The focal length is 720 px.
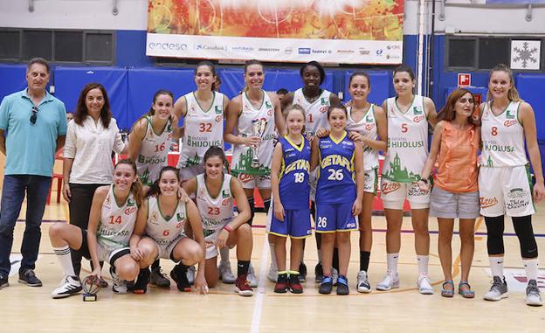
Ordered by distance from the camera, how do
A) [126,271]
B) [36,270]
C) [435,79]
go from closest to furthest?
[126,271]
[36,270]
[435,79]

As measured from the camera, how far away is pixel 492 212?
5.06 metres

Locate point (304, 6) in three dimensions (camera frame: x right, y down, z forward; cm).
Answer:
(60, -302, 1352)

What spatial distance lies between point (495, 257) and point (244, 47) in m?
9.07

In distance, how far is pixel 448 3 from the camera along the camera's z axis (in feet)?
45.0

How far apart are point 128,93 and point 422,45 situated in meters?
5.64

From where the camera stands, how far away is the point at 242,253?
208 inches

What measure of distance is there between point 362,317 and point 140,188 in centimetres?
179

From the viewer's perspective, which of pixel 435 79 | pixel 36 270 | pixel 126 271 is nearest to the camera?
pixel 126 271

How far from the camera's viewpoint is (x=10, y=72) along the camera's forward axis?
536 inches

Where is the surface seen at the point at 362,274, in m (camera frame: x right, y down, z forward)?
(0.68, 0.82, 5.43)

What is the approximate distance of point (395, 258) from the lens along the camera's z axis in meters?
5.50

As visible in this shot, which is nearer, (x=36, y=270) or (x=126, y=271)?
(x=126, y=271)

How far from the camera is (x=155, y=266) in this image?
18.2 feet

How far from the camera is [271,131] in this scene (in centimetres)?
565

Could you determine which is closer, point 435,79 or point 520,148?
point 520,148

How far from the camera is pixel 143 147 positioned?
17.5 ft

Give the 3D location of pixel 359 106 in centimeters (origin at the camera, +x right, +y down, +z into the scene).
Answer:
(67, -46, 552)

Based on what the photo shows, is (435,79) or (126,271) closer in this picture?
(126,271)

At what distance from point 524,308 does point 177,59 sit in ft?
32.7

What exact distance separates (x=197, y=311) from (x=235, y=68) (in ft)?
30.4

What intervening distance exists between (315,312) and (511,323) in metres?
1.24

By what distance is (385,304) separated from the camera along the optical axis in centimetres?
498
